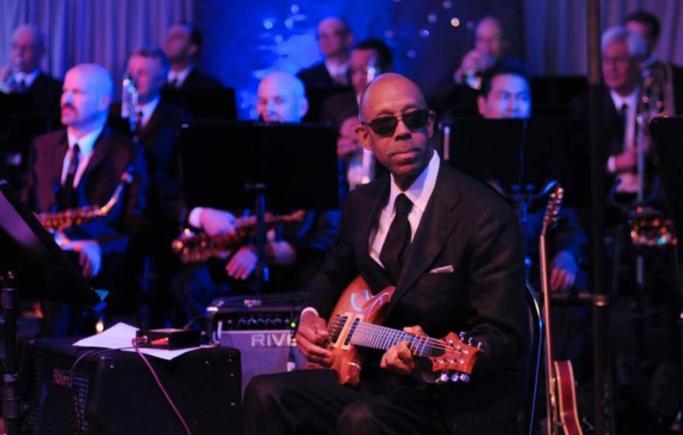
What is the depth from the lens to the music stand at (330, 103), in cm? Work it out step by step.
Edges: (308, 105), (356, 105)
Actual size parallel to the image plane ≈ 34.4 cm
Size in pixels = 356 − 308 = 48 px
Focal length ≈ 2140 px
Distance = focal length × actual size / size in pixels = 2140 × 34.4 / 48 = 1533.7 cm
